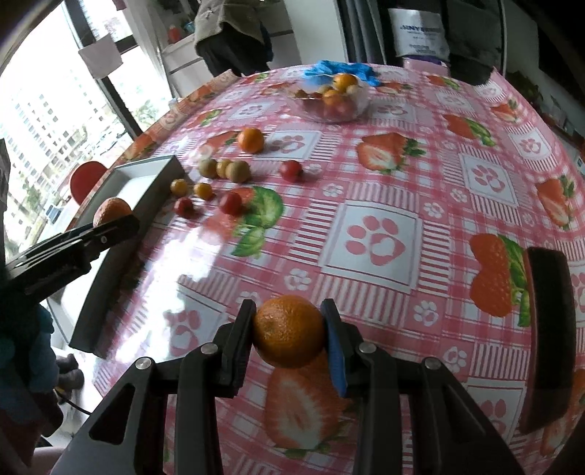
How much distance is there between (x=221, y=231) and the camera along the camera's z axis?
0.209m

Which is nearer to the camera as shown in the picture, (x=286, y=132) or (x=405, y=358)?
(x=405, y=358)

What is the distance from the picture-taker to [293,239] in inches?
7.23

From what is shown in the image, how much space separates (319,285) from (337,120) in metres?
0.226

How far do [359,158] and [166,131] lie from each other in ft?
1.496

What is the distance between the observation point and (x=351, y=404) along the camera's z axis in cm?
10.9

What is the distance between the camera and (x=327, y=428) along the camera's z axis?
4.09 inches

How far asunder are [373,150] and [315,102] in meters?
0.096

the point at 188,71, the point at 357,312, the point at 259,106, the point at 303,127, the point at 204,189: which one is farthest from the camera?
the point at 188,71

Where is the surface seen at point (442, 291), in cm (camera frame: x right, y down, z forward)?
(11.1, 2.9, 13.0)

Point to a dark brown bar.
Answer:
(545, 329)

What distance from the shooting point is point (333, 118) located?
0.257m

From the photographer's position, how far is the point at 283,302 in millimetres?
102

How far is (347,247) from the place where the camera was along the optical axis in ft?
0.548

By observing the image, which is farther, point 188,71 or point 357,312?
point 188,71

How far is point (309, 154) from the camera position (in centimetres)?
24.0

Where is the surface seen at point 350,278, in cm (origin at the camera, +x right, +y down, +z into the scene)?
(4.5, 2.0, 15.4)

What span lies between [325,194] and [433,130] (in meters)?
0.194
